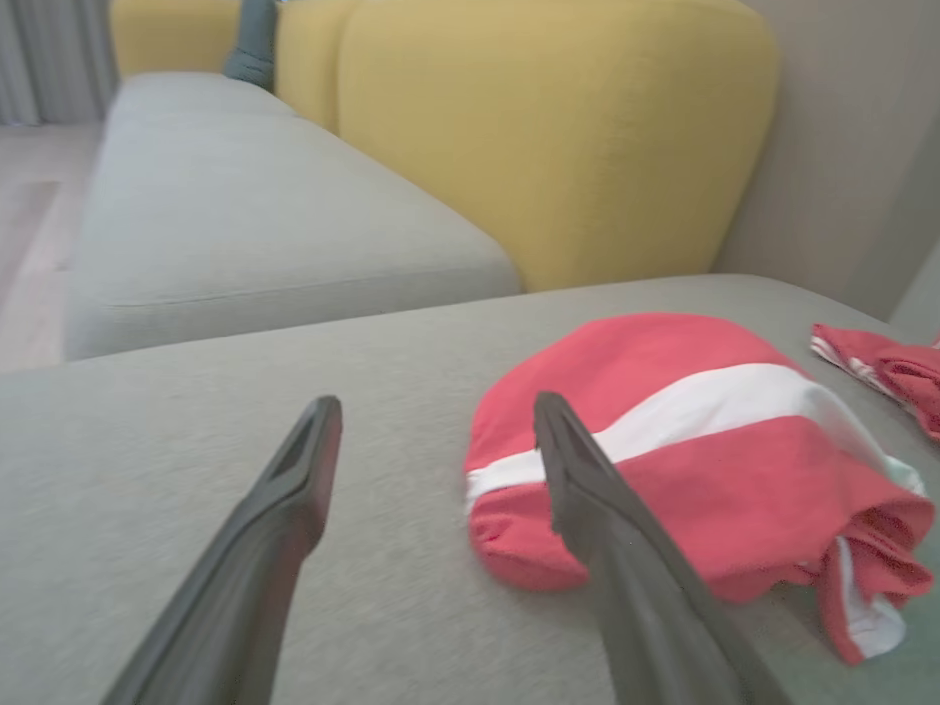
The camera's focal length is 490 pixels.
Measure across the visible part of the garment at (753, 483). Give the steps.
True size ≈ 20.7 cm
Endpoints: (474, 419), (930, 524)
Apparent size = √((930 − 474)² + (524 − 419)²) = 468 px
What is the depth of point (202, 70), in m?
2.244
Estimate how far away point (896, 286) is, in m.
0.736
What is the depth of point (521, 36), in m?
0.690
